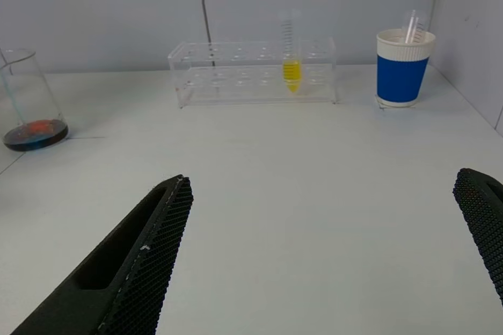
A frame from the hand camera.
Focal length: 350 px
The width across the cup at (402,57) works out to 0.06 m.
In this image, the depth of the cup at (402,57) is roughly 0.45 m.
